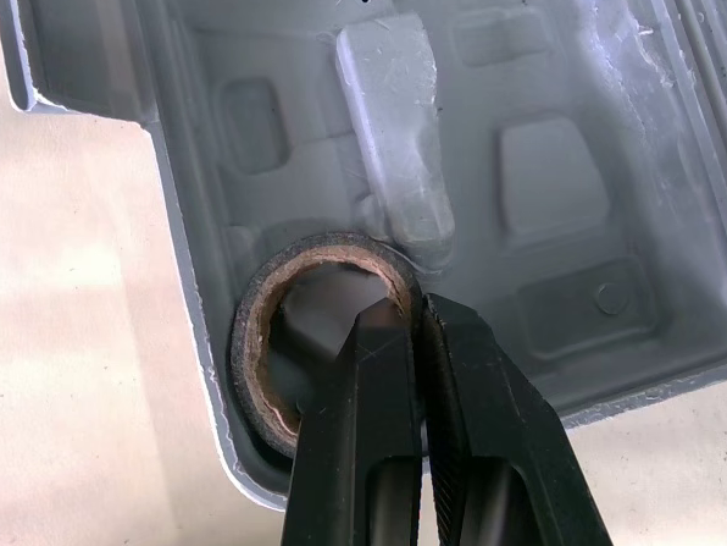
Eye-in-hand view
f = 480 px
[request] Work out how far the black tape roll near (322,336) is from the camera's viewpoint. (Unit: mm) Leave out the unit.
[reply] 102
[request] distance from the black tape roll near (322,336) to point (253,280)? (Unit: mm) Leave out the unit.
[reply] 19
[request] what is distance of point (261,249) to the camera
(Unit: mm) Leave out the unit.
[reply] 103
